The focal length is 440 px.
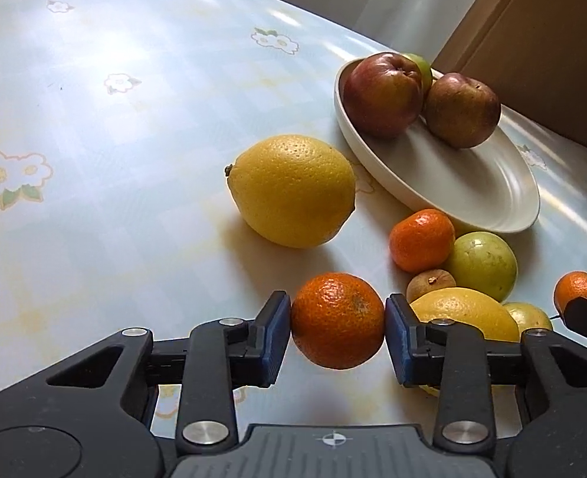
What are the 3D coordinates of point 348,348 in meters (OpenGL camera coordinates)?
(0.017, -0.036, -0.140)

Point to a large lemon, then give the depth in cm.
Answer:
(293, 191), 19.8 cm

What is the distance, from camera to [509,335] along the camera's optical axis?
0.186m

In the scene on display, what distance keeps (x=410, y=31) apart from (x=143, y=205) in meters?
0.670

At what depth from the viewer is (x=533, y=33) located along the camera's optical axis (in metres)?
0.461

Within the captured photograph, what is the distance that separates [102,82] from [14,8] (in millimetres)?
126

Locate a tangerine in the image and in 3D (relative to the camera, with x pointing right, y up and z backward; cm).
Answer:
(337, 321), at (1.4, -2.6, -14.0)

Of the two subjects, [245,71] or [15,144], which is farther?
[245,71]

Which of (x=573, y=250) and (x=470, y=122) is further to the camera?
(x=573, y=250)

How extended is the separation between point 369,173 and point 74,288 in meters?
0.208

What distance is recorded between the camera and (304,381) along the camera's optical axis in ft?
0.637

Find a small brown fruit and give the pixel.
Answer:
(426, 285)

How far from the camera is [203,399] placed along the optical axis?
75mm

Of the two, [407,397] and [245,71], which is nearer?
[407,397]

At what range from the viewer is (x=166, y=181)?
0.759ft

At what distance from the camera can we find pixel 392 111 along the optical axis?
0.293 m

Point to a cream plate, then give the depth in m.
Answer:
[479,188], 0.342 m

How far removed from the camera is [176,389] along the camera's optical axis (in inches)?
6.36

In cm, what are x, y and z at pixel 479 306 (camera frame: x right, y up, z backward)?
(8.4, -3.3, -18.8)

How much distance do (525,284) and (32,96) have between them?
363mm

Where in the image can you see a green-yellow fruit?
(482, 264)

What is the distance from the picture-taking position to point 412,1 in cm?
73.5
